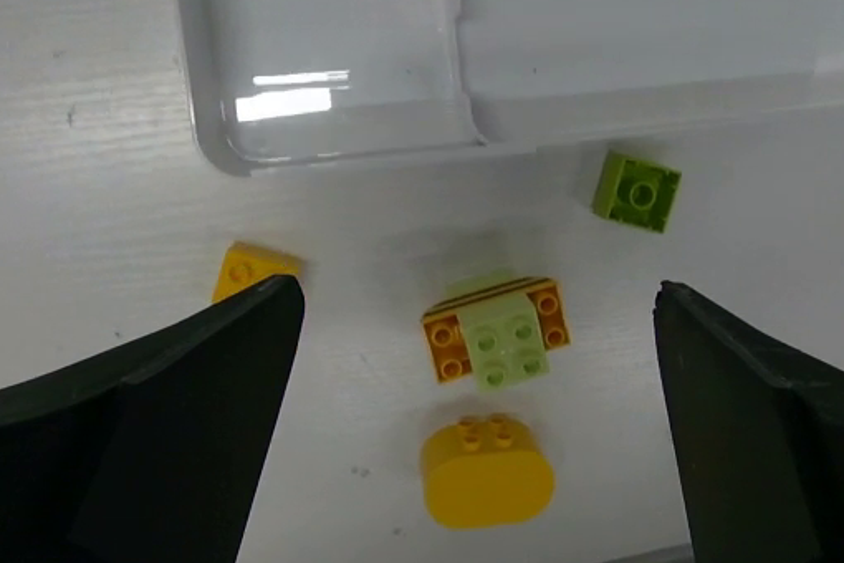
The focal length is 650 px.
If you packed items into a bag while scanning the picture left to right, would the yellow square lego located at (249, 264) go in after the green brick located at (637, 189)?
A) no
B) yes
A) no
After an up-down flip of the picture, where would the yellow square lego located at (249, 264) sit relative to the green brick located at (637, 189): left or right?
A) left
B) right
A) left
